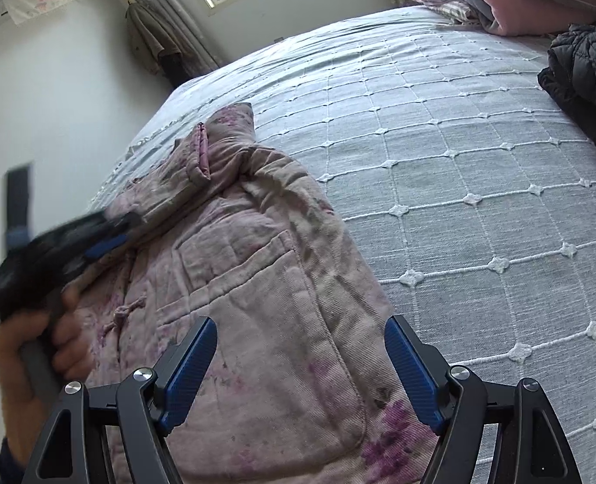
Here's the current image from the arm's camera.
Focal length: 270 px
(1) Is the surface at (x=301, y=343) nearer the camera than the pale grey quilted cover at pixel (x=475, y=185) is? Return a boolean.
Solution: true
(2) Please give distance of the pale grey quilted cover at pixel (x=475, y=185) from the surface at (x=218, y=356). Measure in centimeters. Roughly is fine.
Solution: About 29 centimeters, straight-line.
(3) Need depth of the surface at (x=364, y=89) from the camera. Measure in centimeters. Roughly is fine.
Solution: It's 44 centimeters away.
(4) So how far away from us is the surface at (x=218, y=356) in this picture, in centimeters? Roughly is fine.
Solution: It's 20 centimeters away.
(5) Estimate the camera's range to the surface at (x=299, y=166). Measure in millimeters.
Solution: Maybe 273 millimeters.
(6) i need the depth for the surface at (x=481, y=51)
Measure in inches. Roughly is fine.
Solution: Its depth is about 15 inches.
